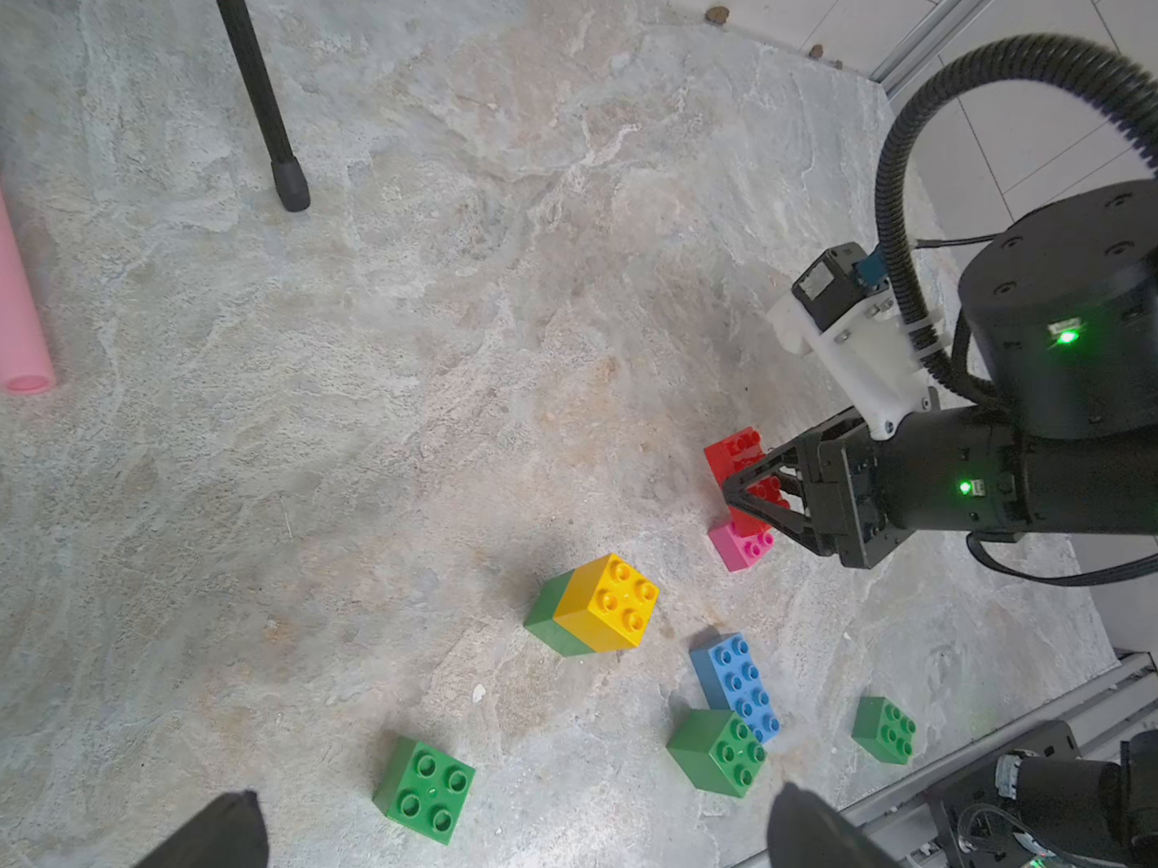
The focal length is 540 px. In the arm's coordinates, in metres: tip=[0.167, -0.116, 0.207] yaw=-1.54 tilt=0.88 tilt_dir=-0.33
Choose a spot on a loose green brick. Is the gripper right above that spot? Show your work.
Loose green brick: at (424, 787)
Where the gripper would land: (359, 743)
Error right in the picture ≈ 0.024 m
Error up in the picture ≈ -0.016 m
Picture right, in the arm's axes = (cos(yaw), sin(yaw)) = (cos(-1.54), sin(-1.54)) = (0.031, -1.000)
Picture up, in the arm's axes = (-sin(yaw), cos(yaw)) = (1.000, 0.031)
Move = error right · picture right + error up · picture up = 0.024 · (0.031, -1.000) + (-0.016) · (1.000, 0.031) = (-0.015, -0.024) m
Target = tip + move = (0.167, -0.116) + (-0.015, -0.024) = (0.152, -0.140) m
Length of the move = √((-0.015)² + (-0.024)²) = 0.028 m
Lined up (within 0.02 m)? 0.028 ≥ 0.02, so no
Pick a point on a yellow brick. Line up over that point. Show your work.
Yellow brick: at (608, 601)
Where the gripper would land: (359, 743)
Error right in the picture ≈ 0.098 m
Error up in the picture ≈ 0.058 m
Picture right, in the arm's axes = (cos(yaw), sin(yaw)) = (cos(-1.54), sin(-1.54)) = (0.031, -1.000)
Picture up, in the arm's axes = (-sin(yaw), cos(yaw)) = (1.000, 0.031)
Move = error right · picture right + error up · picture up = 0.098 · (0.031, -1.000) + 0.058 · (1.000, 0.031) = (0.061, -0.096) m
Target = tip + move = (0.167, -0.116) + (0.061, -0.096) = (0.228, -0.212) m
Length of the move = √(0.061² + (-0.096)²) = 0.114 m
Lined up to begin with (within 0.02 m)? 0.114 ≥ 0.02, so no
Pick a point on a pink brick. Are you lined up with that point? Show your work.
Pink brick: at (739, 545)
Where the gripper would land: (359, 743)
Error right in the picture ≈ 0.241 m
Error up in the picture ≈ 0.111 m
Picture right, in the arm's axes = (cos(yaw), sin(yaw)) = (cos(-1.54), sin(-1.54)) = (0.031, -1.000)
Picture up, in the arm's axes = (-sin(yaw), cos(yaw)) = (1.000, 0.031)
Move = error right · picture right + error up · picture up = 0.241 · (0.031, -1.000) + 0.111 · (1.000, 0.031) = (0.118, -0.238) m
Target = tip + move = (0.167, -0.116) + (0.118, -0.238) = (0.285, -0.354) m
Length of the move = √(0.118² + (-0.238)²) = 0.266 m
Lined up (within 0.02 m)? 0.266 ≥ 0.02, so no
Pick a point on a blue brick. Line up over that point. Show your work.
Blue brick: at (737, 681)
Where the gripper would land: (359, 743)
Error right in the picture ≈ 0.222 m
Error up in the picture ≈ 0.027 m
Picture right, in the arm's axes = (cos(yaw), sin(yaw)) = (cos(-1.54), sin(-1.54)) = (0.031, -1.000)
Picture up, in the arm's axes = (-sin(yaw), cos(yaw)) = (1.000, 0.031)
Move = error right · picture right + error up · picture up = 0.222 · (0.031, -1.000) + 0.027 · (1.000, 0.031) = (0.034, -0.221) m
Target = tip + move = (0.167, -0.116) + (0.034, -0.221) = (0.201, -0.337) m
Length of the move = √(0.034² + (-0.221)²) = 0.224 m
Lined up to begin with (within 0.02 m)? 0.224 ≥ 0.02, so no
